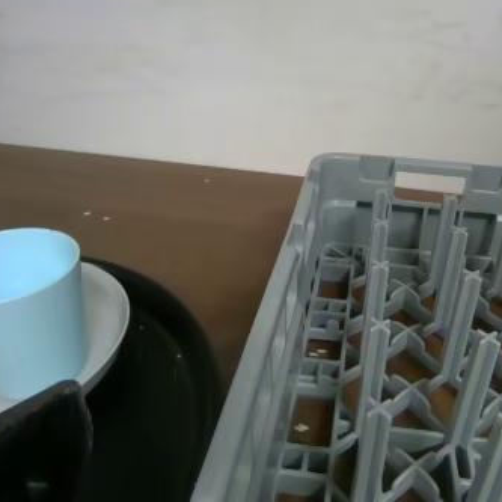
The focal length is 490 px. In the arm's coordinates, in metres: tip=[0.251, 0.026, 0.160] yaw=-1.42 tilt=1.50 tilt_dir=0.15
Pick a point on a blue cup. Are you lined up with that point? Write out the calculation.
Blue cup: at (2, 282)
Spot straight below the gripper: below the picture
Gap right in the picture ~ -0.196 m
Gap up in the picture ~ 0.184 m
Picture right, in the arm's axes = (cos(yaw), sin(yaw)) = (cos(-1.42), sin(-1.42)) = (0.150, -0.989)
Picture up, in the arm's axes = (-sin(yaw), cos(yaw)) = (0.989, 0.150)
Move = gap right * picture right + gap up * picture up = -0.196 * (0.150, -0.989) + 0.184 * (0.989, 0.150) = (0.153, 0.221) m
Target = tip + move = (0.251, 0.026) + (0.153, 0.221) = (0.404, 0.247) m
Length of the move = sqrt(0.153**2 + 0.221**2) = 0.269 m
Lined up (within 0.02 m)? 0.269 >= 0.02, so no
